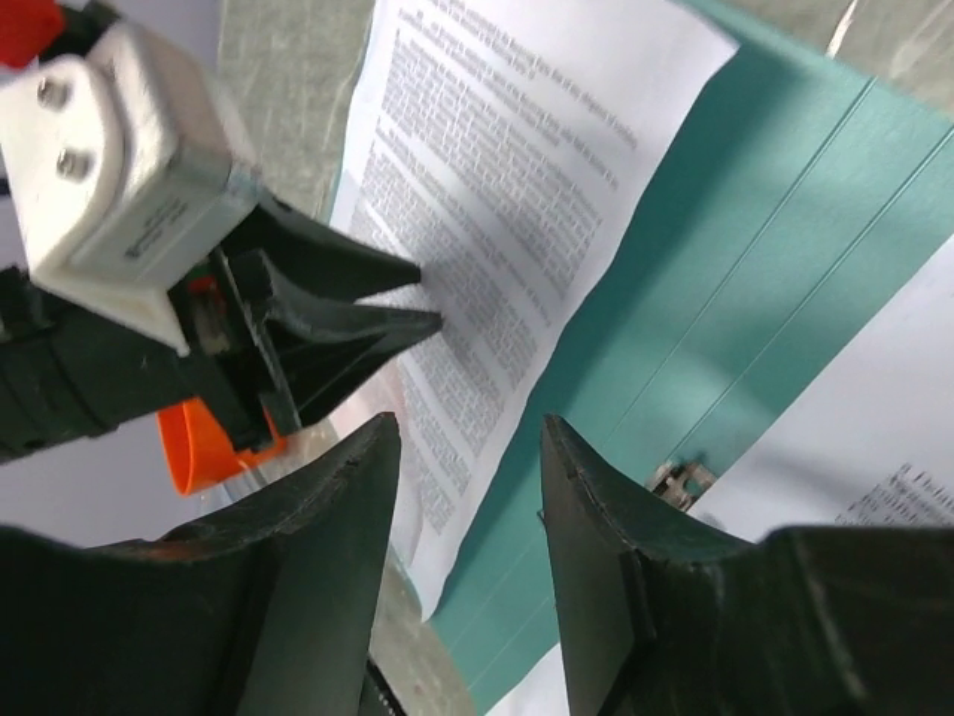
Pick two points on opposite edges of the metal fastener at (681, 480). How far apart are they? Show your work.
Real size ~ 1.4 cm
Opposite edges: (665, 464), (697, 497)
Apparent size = sqrt((697 - 665)**2 + (497 - 464)**2) = 46 px
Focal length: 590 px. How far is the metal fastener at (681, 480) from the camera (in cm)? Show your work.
Depth = focal length * real size / apparent size = 590 * 1.4 / 46 = 18.0 cm
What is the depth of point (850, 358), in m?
0.142
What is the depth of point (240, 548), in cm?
6.4
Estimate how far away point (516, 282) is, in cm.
23.3
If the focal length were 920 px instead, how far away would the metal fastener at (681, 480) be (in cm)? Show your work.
Depth = focal length * real size / apparent size = 920 * 1.4 / 46 = 28.0 cm
